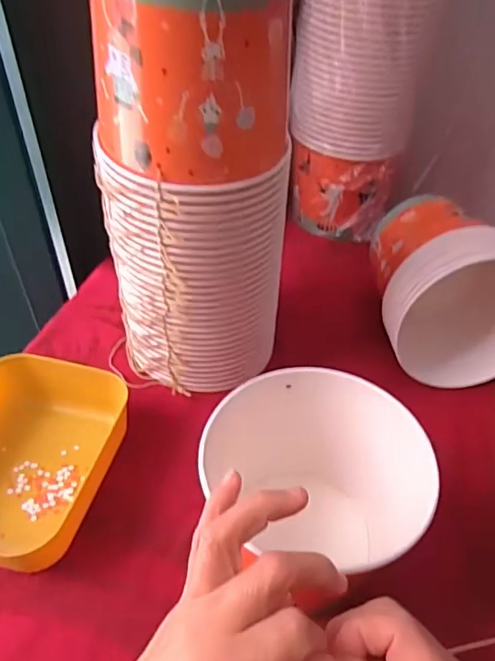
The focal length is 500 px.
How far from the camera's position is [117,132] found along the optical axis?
40.6 centimetres

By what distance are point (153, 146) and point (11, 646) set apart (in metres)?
0.383

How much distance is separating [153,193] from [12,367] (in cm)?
22.7

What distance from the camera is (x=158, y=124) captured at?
37.5cm

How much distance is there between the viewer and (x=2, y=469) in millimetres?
469

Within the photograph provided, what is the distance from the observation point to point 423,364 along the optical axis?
54.9 centimetres

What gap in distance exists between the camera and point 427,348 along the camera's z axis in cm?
54.5

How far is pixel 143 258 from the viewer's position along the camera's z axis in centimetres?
45.3

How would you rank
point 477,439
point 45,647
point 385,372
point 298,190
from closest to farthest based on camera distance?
point 45,647
point 477,439
point 385,372
point 298,190

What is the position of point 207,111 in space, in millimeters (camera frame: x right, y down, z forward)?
(-26, -145, 370)

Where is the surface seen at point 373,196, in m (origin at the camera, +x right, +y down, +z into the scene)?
(0.182, -0.185, 0.746)

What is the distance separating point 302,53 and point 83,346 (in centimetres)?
45.2

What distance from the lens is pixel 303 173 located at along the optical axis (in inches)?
30.05

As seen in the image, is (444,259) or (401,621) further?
(444,259)

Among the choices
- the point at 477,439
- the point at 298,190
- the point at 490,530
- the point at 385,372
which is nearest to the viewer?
the point at 490,530

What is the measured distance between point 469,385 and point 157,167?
0.392 meters

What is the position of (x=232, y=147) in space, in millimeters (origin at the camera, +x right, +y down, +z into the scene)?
(-10, -129, 389)

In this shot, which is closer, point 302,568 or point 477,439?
point 302,568

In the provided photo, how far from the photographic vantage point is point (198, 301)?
1.503ft

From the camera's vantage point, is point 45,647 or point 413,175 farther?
point 413,175

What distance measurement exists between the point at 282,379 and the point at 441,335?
232 millimetres

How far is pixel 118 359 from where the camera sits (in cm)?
58.5

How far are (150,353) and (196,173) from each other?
0.214m
